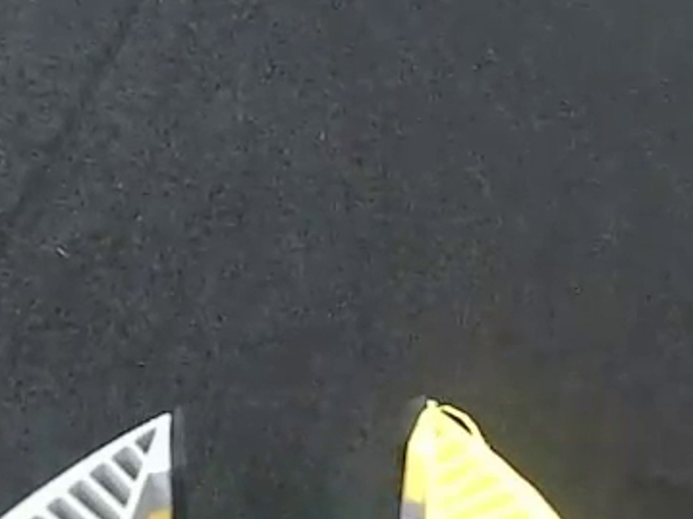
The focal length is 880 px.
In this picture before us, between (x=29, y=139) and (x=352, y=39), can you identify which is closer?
(x=29, y=139)

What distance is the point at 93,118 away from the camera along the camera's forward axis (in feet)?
0.69

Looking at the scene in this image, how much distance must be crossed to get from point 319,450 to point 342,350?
25 mm

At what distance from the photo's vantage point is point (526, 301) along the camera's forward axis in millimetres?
230

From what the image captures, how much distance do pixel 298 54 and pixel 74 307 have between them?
0.10 metres

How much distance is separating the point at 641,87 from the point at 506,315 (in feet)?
0.30

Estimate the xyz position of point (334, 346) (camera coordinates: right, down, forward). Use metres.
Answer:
(-0.003, 0.020, 0.207)

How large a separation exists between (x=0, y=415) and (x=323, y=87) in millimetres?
120

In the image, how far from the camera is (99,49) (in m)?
0.22

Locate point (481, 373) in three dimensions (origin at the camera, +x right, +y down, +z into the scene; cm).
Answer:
(3.2, 2.8, 21.7)

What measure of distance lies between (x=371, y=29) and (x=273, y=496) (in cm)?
13.4

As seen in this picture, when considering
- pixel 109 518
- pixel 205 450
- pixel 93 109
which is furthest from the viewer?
pixel 93 109

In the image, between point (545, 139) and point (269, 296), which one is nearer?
point (269, 296)

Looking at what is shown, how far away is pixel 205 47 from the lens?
0.23 meters

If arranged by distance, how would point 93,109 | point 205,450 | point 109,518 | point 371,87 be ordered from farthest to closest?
point 371,87
point 93,109
point 205,450
point 109,518

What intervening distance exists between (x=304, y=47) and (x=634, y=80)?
0.10m

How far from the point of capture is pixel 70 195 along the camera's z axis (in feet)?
0.66

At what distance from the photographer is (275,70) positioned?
0.773 feet

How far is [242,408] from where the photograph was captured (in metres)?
0.19

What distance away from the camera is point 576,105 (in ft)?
0.87

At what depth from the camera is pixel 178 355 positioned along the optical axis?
0.19 metres

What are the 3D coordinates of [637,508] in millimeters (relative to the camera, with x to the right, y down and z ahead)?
(68, 59, 216)
